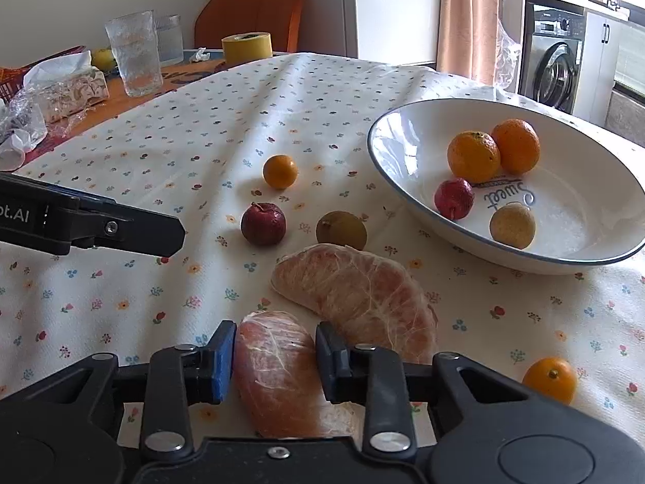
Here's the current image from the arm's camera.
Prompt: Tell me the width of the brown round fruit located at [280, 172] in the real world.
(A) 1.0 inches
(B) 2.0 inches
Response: A

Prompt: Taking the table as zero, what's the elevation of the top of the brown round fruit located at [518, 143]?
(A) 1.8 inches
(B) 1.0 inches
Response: A

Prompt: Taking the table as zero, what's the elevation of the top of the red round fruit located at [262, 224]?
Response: 0.7 inches

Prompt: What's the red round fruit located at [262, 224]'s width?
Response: 1.0 inches

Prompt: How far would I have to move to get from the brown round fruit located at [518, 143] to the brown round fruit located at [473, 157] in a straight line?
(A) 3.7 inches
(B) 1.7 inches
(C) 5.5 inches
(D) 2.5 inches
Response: B

